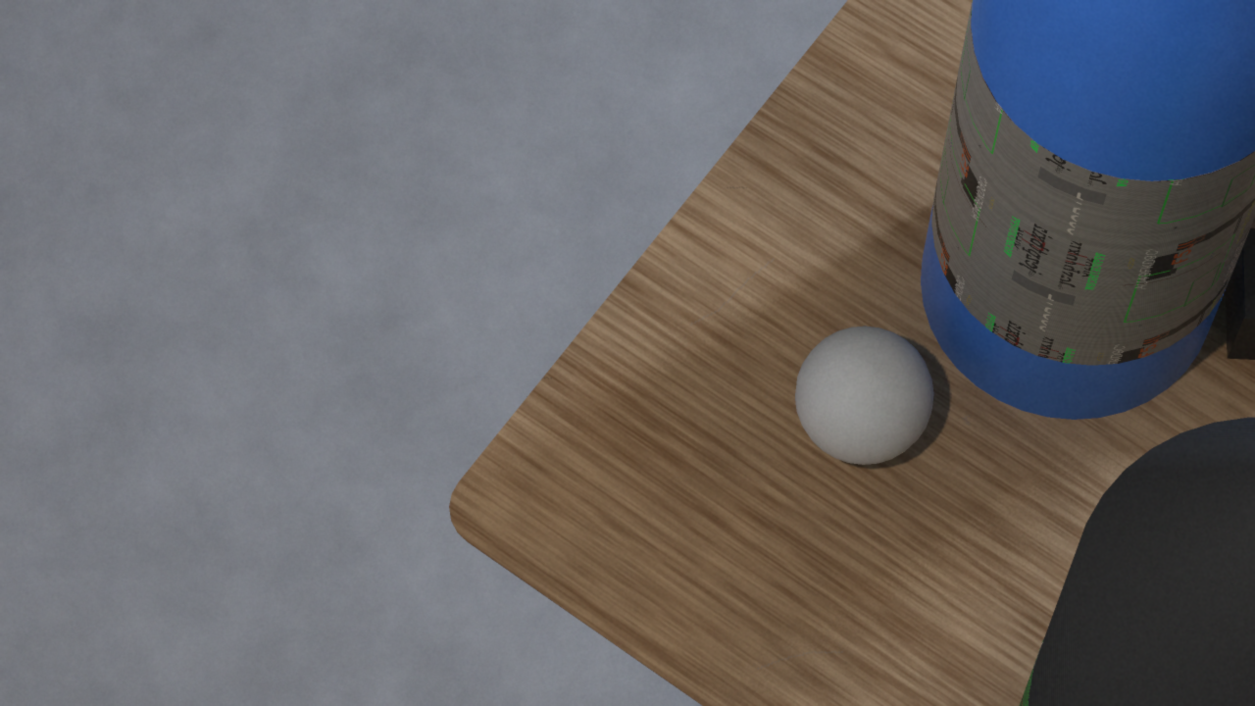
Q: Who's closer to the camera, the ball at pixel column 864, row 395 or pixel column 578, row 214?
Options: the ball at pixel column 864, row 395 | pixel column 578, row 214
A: the ball at pixel column 864, row 395
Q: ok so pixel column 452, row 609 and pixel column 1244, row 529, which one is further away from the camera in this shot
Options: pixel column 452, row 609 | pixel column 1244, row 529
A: pixel column 452, row 609
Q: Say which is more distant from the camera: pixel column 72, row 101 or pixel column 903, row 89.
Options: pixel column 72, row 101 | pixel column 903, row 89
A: pixel column 72, row 101
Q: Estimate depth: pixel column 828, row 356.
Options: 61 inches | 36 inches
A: 36 inches
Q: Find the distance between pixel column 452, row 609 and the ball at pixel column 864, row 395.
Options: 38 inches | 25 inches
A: 38 inches
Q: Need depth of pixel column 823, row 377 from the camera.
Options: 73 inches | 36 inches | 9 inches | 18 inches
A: 36 inches
